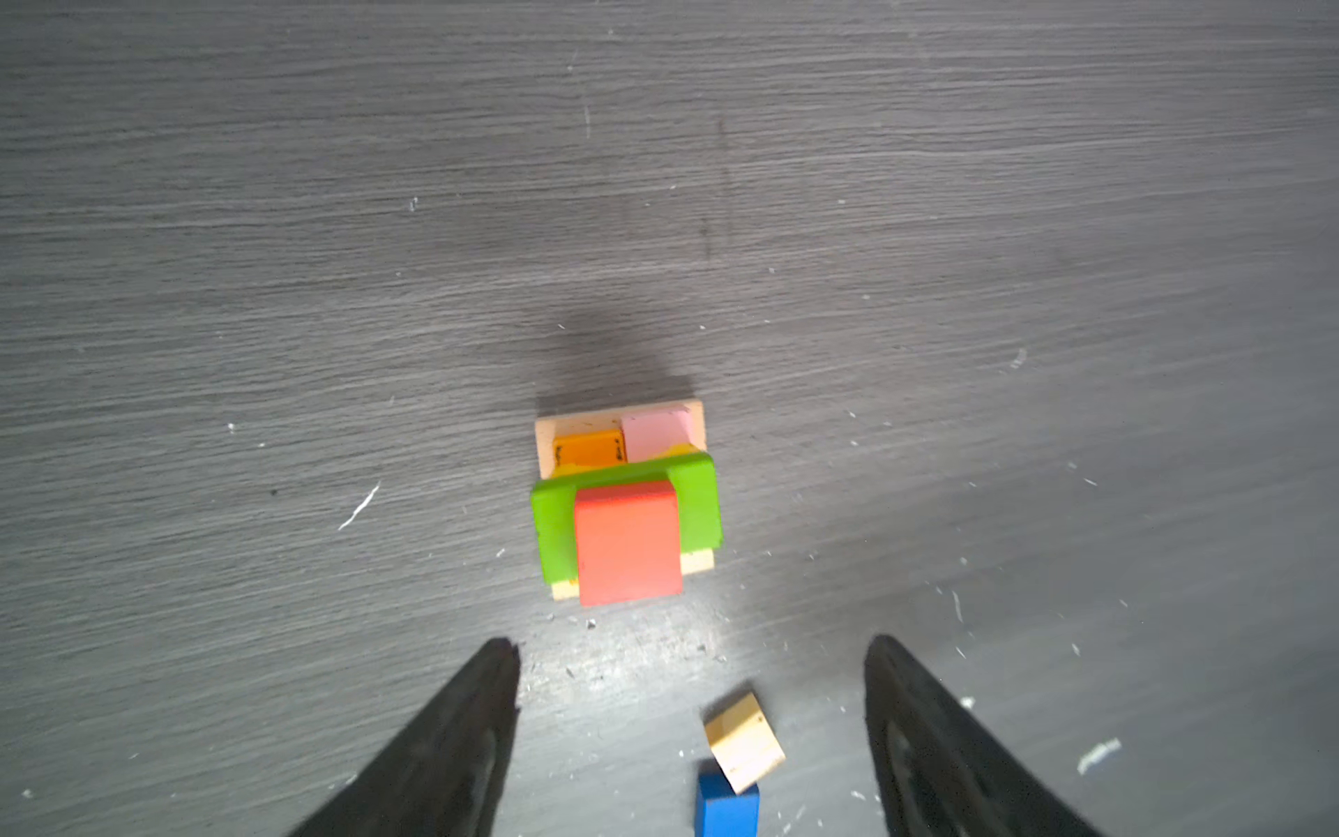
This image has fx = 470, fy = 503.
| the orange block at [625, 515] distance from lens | 138 mm |
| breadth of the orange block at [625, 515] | 30 mm |
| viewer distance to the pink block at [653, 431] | 197 mm |
